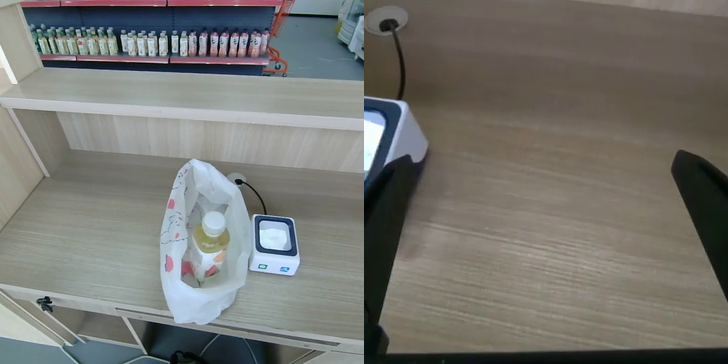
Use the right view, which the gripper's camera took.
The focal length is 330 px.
Depth ordering question: pixel column 618, row 110 in front of pixel column 403, row 136 relative to the camera?
No
Is the camera closer to pixel column 631, row 131 than to pixel column 489, row 337?
No
Can you tell how far pixel column 724, row 186 is from the camera?
9.8 centimetres
Estimate depth: pixel column 530, row 39.
42.4 centimetres
From where this photo was taken, how far away is pixel column 533, row 175?
32.1 centimetres
What is the true 3D distance from pixel column 403, row 136 to pixel column 533, row 175?
12.5 centimetres
